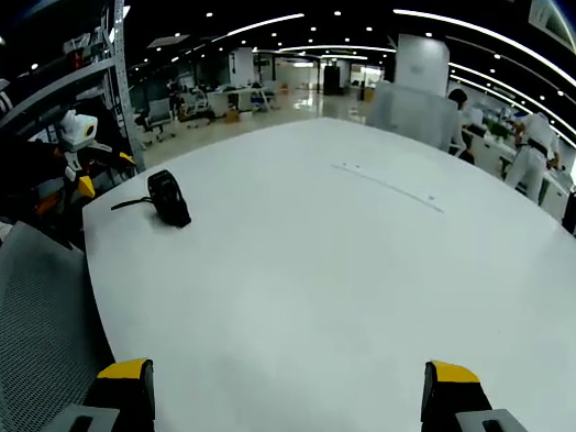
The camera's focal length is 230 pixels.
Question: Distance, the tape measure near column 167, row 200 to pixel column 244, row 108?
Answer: about 462.7 cm

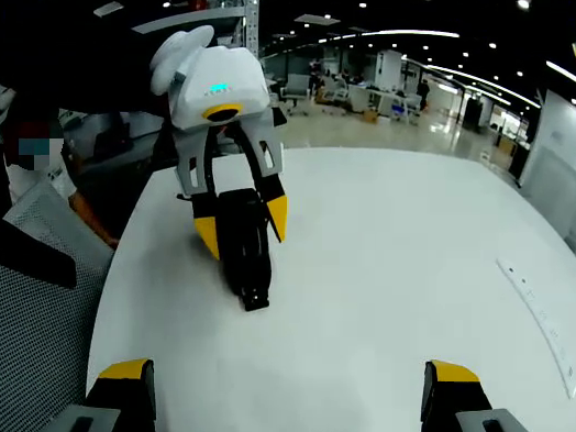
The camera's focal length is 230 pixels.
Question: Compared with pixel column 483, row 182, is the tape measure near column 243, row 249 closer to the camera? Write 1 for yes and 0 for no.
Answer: 1

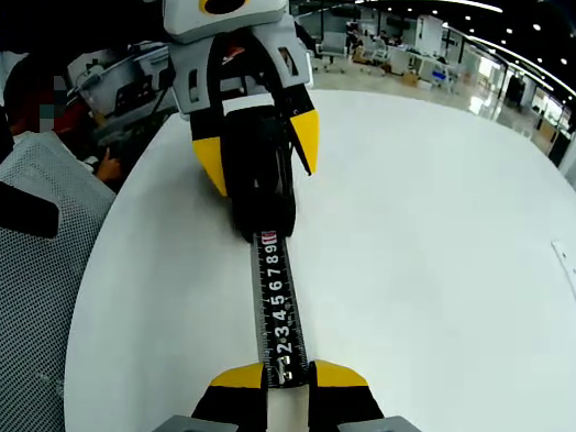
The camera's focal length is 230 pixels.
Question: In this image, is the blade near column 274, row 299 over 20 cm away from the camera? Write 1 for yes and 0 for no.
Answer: 0

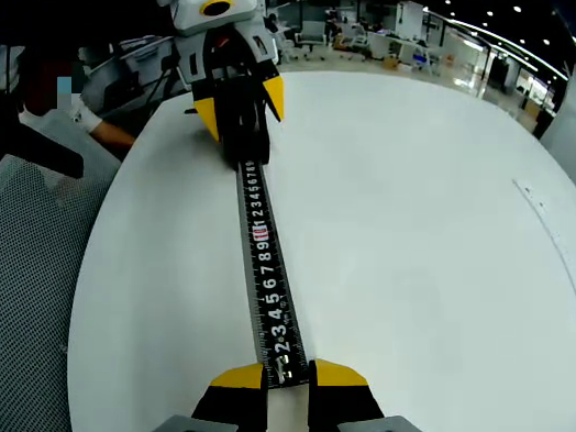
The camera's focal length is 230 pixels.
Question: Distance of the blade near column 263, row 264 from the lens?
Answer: about 15.1 cm

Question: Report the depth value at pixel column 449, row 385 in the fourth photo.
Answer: about 9.4 cm

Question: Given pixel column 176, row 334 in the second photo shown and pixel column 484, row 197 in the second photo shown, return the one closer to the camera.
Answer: pixel column 176, row 334 in the second photo shown

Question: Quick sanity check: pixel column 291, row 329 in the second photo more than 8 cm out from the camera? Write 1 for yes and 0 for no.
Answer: 1

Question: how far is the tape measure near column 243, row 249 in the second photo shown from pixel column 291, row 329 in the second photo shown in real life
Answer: about 8.5 cm

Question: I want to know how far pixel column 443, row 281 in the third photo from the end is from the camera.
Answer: about 23.7 cm

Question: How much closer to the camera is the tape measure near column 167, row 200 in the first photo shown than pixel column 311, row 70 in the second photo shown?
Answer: 409.7 cm

